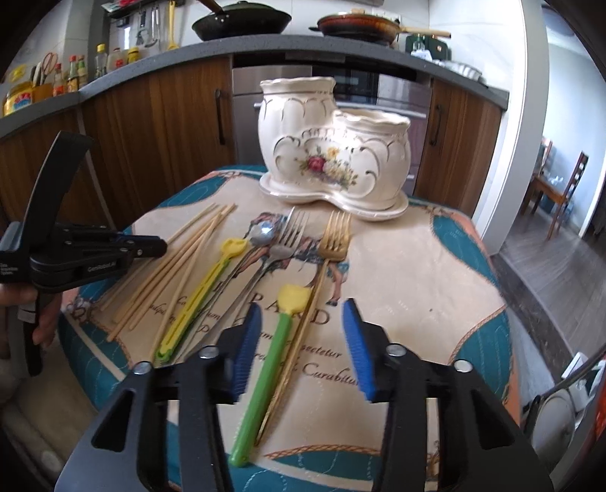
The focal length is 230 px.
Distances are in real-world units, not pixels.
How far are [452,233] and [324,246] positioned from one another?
162 mm

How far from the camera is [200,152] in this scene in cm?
54.2

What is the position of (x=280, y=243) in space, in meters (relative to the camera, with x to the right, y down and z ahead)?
(-0.023, -0.006, 0.226)

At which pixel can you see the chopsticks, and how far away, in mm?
[182, 261], 203 mm

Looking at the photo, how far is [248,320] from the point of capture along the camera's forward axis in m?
0.100

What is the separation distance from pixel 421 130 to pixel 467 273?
0.628 metres

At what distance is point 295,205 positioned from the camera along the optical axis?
0.281m

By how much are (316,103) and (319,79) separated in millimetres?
27

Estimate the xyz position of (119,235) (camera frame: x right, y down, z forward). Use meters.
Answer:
(-0.180, -0.014, 0.177)

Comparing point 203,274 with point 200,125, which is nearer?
point 203,274

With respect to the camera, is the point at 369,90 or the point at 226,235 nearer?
the point at 226,235

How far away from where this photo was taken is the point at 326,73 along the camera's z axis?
0.473m

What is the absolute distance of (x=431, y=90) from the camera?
1.714ft

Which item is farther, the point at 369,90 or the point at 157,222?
the point at 369,90

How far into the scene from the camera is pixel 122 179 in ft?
1.688

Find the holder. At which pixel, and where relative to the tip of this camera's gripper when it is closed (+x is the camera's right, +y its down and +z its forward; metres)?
(333, 151), offset (0.029, -0.133, 0.085)

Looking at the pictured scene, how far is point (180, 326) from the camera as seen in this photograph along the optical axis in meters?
0.141

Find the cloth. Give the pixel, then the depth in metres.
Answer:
(417, 265), 0.202 metres

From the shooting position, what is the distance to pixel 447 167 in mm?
722

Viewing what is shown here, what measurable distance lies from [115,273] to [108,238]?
0.087 meters
